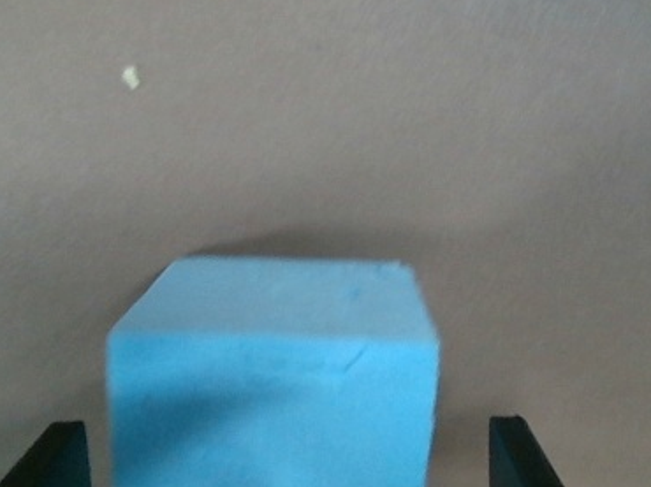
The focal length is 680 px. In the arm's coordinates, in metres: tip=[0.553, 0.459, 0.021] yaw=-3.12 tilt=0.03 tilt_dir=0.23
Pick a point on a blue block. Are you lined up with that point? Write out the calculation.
Blue block: at (273, 435)
Spot straight below the gripper: (290, 431)
Offset right in the picture ≈ 0.000 m
Offset up in the picture ≈ 0.020 m
Picture right, in the arm's axes = (cos(yaw), sin(yaw)) = (cos(-3.12), sin(-3.12)) = (-1.000, -0.022)
Picture up, in the arm's axes = (-sin(yaw), cos(yaw)) = (0.022, -1.000)
Move = offset right * picture right + offset up * picture up = 0.000 * (-1.000, -0.022) + 0.020 * (0.022, -1.000) = (0.000, -0.020) m
Target = tip + move = (0.553, 0.459) + (0.000, -0.020) = (0.553, 0.439) m
Length of the move = sqrt(0.000^2 + (-0.020)^2) = 0.02000 m
Lined up (within 0.02 m)? 0.02000 >= 0.02, so no
